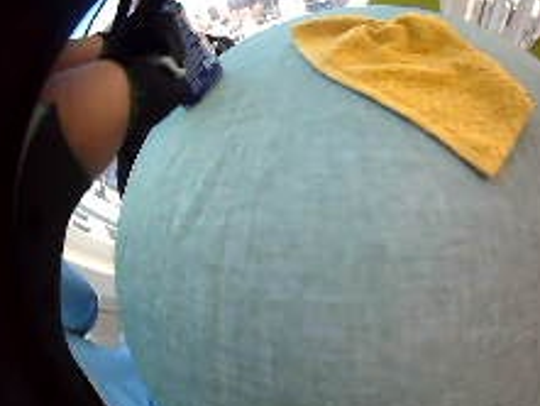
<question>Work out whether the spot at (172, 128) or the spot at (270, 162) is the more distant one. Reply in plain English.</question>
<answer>The spot at (172, 128) is the farther one.</answer>
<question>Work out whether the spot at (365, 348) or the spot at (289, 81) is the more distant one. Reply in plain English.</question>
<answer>The spot at (289, 81) is the farther one.</answer>
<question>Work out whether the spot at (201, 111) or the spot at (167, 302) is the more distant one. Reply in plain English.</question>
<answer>The spot at (201, 111) is the farther one.</answer>
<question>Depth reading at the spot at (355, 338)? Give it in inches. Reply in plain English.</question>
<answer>Depth: 2.9 inches.</answer>
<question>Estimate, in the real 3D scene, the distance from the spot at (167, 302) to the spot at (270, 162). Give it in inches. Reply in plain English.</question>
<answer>It's about 5.1 inches.</answer>
